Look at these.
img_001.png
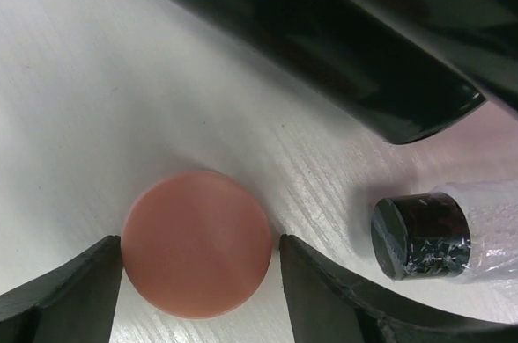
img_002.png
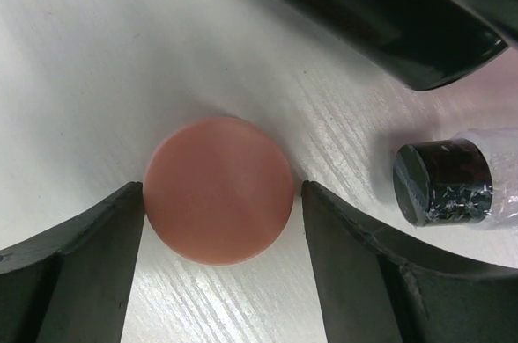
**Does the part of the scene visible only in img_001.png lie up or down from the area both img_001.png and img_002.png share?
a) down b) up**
b) up

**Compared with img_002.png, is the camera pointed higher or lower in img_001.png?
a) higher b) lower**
a) higher

